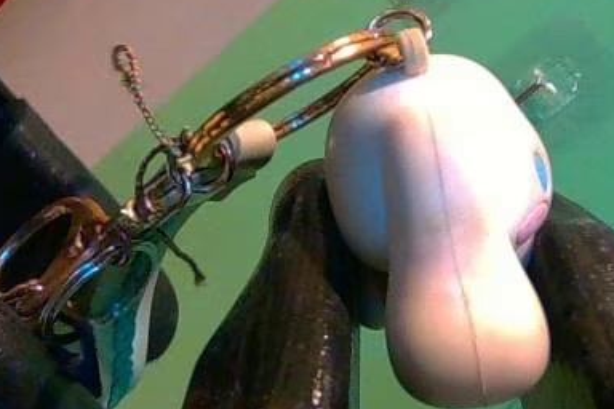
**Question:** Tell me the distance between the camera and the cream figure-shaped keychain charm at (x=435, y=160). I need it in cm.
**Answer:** approximately 6.9 cm

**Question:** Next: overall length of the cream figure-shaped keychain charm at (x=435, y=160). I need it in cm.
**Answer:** approximately 3.8 cm

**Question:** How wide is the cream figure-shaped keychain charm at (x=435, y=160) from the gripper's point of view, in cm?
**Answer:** approximately 2.3 cm

